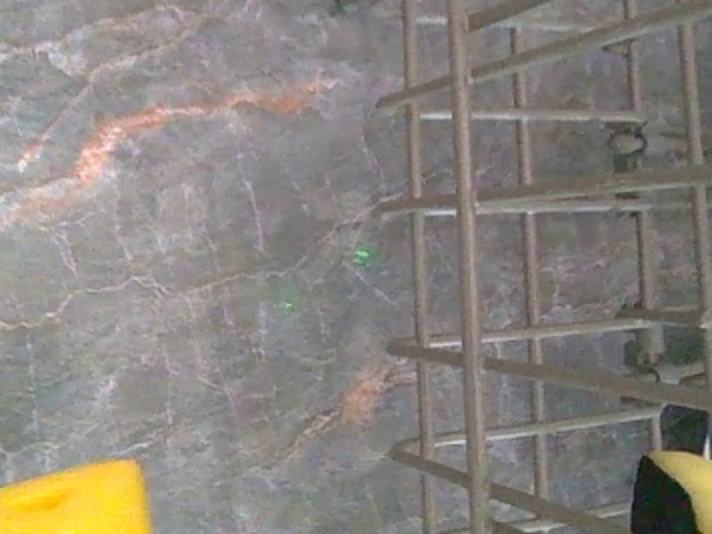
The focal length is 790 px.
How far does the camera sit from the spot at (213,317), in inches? 9.3 in.
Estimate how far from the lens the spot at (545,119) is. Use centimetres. The camera is 30.6 cm from the spot at (545,119).
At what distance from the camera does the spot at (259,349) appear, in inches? Estimated at 9.6 in.
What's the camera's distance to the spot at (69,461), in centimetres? It's about 21.5 cm away.
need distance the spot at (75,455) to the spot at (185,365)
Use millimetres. Around 37 mm.
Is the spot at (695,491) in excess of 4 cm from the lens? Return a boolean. true
